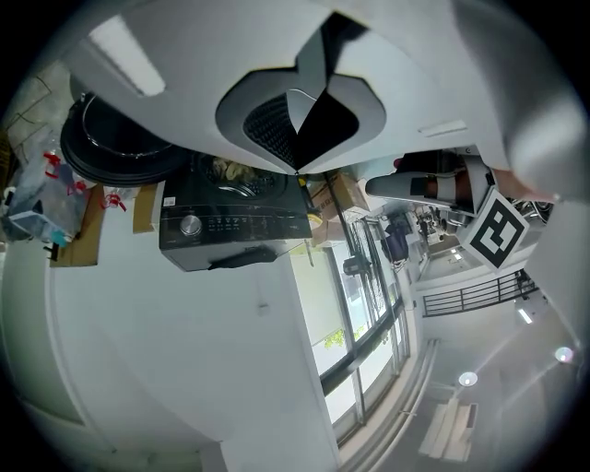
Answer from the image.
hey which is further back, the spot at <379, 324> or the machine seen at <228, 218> The spot at <379, 324>.
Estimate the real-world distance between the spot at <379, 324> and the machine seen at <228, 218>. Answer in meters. Around 3.21 m.
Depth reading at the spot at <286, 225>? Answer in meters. Around 0.55 m.
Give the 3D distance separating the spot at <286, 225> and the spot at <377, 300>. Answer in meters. Around 2.87 m.
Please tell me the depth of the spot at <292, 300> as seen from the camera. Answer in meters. Around 1.24 m.
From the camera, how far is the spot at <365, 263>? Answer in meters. Around 1.02 m.
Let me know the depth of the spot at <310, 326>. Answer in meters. Around 1.56 m.
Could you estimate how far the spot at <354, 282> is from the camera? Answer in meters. Around 2.26 m.
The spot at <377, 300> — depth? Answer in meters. Around 2.46 m.
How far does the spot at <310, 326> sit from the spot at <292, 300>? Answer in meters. Around 0.63 m.
